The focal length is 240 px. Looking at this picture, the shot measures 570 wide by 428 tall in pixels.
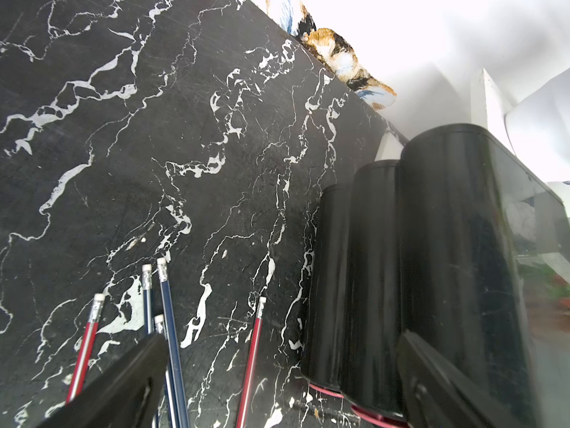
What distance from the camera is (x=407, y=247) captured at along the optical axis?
0.183 m

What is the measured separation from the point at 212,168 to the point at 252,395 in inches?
8.38

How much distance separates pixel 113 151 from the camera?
22.0 centimetres

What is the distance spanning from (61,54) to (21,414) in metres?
0.266

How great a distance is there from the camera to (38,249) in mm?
180

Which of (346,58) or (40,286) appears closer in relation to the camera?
(40,286)

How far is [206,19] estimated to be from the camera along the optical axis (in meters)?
0.311

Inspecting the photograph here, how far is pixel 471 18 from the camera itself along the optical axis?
339 millimetres

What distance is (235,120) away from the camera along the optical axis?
29.5 centimetres

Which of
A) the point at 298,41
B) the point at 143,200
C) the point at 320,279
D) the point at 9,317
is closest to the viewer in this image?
the point at 9,317

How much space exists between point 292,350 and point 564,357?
202 millimetres

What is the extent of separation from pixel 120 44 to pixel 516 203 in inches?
14.84

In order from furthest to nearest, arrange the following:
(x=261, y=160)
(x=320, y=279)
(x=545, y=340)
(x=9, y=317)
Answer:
(x=261, y=160)
(x=320, y=279)
(x=9, y=317)
(x=545, y=340)

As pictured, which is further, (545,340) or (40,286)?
(40,286)

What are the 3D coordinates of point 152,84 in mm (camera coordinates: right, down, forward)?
(-140, -128, 254)

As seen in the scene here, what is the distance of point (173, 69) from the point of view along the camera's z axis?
10.63 inches

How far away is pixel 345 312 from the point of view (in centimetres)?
21.7

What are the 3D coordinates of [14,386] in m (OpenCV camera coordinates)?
(-0.175, 0.105, 0.158)

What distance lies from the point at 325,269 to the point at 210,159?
0.166 m

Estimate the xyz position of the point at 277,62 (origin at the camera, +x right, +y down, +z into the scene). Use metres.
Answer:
(-0.011, -0.211, 0.359)

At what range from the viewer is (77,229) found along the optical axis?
19.4 cm

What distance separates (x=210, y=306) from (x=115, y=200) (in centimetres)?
12.3

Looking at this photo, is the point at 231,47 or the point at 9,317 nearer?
the point at 9,317
